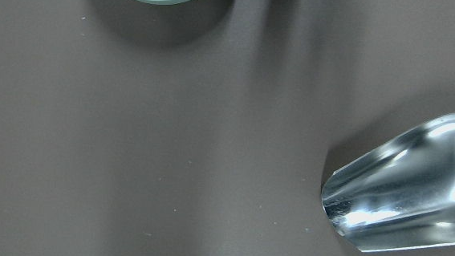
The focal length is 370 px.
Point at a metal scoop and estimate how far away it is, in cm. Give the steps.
Position in the image: (394, 201)
Opposite edges: (386, 142), (395, 250)
Apparent span = √((395 - 386)² + (250 - 142)²) = 108 px
Physical span ≈ 8.9 cm
Distance from the camera = focal length × physical span / apparent span = 370 × 8.9 / 108 = 30.5 cm
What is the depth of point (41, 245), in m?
0.334
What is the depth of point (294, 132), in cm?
31.8
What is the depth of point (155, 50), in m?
0.326
